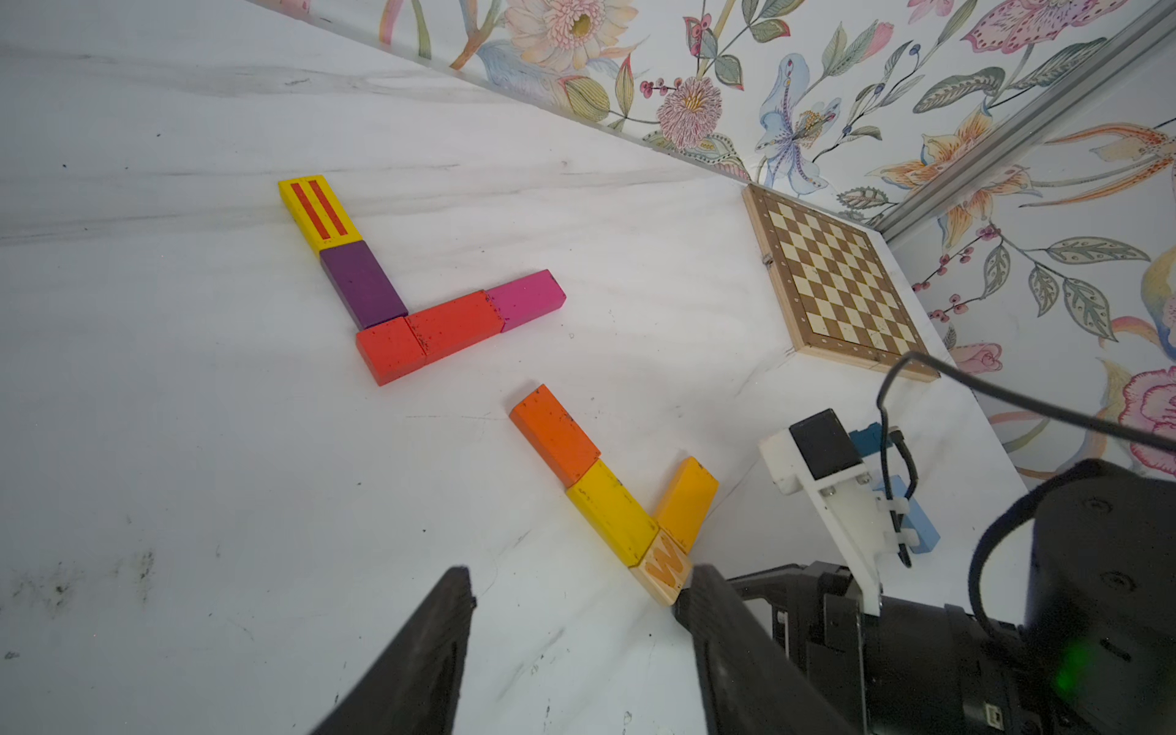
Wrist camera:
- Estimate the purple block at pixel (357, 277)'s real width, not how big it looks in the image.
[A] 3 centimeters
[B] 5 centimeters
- A
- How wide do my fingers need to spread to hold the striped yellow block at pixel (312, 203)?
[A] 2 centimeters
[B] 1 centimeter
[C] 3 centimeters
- C
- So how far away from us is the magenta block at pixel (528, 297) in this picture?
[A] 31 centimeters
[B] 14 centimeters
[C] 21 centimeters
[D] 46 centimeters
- A
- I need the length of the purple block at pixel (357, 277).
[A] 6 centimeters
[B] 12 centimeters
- A
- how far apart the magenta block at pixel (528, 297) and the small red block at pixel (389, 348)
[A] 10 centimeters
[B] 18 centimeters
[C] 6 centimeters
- A
